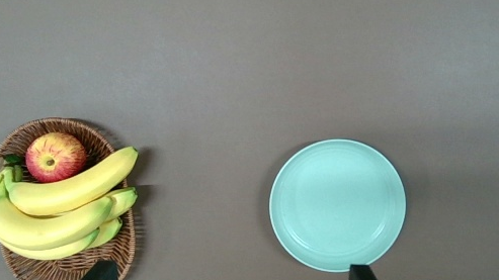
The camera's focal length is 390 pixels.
**In a list sorted by increasing x-coordinate, would an object exactly at the image centre come after or before the brown wicker basket @ [50, 279]?**
After

**A person stands in front of the camera, facing it. Which of their hands, right or left, is nearer to the brown wicker basket @ [50, 279]?**
Right

**Would the pale mint-green plate @ [338, 201] have to move leftward in the picture to reach its centre?**
Yes

**Turning the photo upside down by flipping it top to bottom, on which side would the pale mint-green plate @ [338, 201] appear, right or left?**
Right

